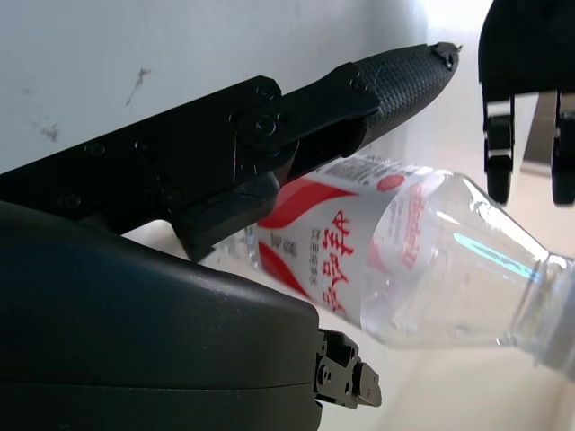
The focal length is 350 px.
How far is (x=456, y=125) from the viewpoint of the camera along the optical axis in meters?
0.438

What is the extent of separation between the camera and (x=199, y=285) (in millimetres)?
64

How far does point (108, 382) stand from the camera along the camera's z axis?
0.175 feet

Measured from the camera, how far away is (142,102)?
0.525ft

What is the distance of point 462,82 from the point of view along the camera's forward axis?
1.331 feet

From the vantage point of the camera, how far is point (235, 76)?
0.614ft

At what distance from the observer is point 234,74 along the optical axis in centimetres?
18.6

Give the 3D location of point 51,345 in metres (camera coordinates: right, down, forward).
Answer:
(-0.034, 0.018, 0.049)

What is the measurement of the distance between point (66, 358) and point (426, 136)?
397 mm

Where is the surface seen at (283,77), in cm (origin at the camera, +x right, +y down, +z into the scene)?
(-0.7, -8.4, 21.3)

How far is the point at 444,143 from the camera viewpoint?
42.9cm
